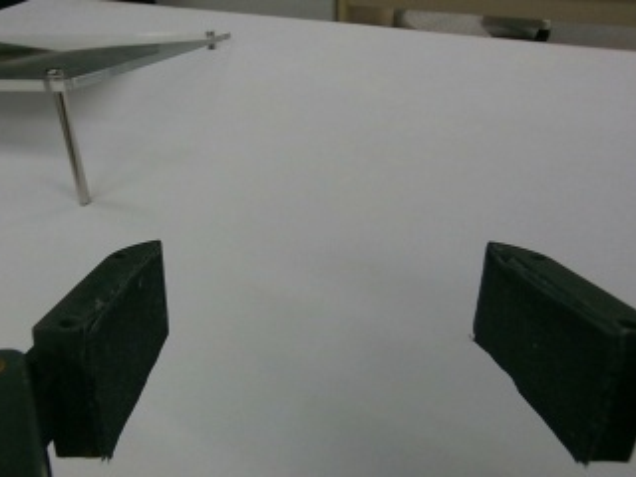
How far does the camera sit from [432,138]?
0.270m

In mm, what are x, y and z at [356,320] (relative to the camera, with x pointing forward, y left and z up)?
(173, -15, -33)

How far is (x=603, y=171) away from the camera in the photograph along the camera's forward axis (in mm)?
242

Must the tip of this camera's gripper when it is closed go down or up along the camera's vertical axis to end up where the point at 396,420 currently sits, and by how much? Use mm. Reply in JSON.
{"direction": "down", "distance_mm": 53}

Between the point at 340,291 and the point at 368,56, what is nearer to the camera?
the point at 340,291

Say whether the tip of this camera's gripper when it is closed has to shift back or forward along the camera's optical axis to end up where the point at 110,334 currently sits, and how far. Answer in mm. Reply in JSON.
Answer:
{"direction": "back", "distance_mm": 44}

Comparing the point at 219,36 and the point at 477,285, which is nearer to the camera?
the point at 477,285

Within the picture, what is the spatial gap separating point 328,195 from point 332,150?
0.045 m

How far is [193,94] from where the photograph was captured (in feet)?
1.065

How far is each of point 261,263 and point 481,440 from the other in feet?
0.358

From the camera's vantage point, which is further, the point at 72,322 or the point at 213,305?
the point at 213,305

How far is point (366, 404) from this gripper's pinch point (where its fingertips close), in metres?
0.063

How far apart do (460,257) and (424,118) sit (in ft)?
0.410

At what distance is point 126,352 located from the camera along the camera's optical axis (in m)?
0.074

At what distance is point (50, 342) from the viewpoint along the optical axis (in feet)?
0.199

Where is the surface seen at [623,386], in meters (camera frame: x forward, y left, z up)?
(0.069, -0.046, -0.022)

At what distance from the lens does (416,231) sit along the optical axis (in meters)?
0.210

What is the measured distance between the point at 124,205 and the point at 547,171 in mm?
231

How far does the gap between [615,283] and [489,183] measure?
7.5 centimetres

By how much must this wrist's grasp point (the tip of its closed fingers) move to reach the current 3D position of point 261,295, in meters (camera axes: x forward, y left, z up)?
(0.070, 0.024, -0.018)

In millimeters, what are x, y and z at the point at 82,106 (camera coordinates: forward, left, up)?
(316, 181, 102)

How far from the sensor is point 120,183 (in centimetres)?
24.3

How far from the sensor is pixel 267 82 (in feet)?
1.093

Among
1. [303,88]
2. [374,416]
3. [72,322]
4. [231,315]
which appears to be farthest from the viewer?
[303,88]

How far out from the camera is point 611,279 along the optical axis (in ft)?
0.615

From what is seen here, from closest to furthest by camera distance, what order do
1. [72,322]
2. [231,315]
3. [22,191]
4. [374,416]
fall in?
1. [72,322]
2. [374,416]
3. [231,315]
4. [22,191]

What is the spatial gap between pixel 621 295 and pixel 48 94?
1.309 ft
